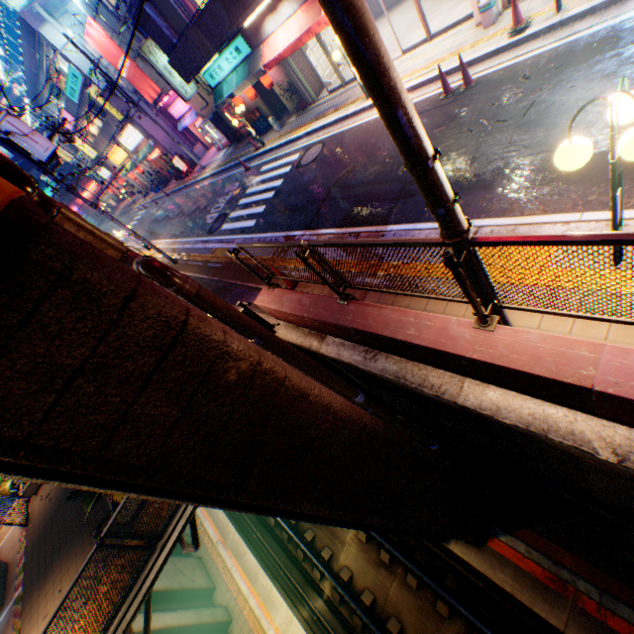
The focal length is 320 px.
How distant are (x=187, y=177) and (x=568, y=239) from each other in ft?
102

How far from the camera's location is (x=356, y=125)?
1185cm

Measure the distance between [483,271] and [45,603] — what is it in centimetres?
1222

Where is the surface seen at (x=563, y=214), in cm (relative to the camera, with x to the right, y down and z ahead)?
(396, -165, 509)

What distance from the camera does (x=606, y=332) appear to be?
3.79 metres

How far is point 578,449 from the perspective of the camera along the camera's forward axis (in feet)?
10.7

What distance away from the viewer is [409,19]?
44.2 ft

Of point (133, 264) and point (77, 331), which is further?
point (133, 264)

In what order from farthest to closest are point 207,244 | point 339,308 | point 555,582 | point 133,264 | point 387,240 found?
point 207,244 > point 555,582 > point 339,308 > point 133,264 > point 387,240

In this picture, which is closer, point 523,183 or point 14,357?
point 14,357

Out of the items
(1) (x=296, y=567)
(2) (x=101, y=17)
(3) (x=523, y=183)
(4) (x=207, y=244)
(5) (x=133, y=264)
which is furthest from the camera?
(2) (x=101, y=17)

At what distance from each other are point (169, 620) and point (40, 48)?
3448cm

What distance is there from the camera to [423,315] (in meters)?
4.27

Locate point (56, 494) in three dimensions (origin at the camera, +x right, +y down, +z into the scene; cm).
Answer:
(-875, 599, 1067)

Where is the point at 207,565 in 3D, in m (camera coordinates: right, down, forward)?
(-4.55, 10.30, 13.16)

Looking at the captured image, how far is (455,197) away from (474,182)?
495 cm

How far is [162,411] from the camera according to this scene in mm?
2443

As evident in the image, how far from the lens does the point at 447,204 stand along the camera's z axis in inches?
101

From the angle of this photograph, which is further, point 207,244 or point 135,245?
point 135,245

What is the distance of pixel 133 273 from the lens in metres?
2.31

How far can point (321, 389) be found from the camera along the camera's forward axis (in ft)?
12.0

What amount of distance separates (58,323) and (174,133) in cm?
3097

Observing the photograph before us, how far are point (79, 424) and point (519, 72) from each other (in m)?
10.6
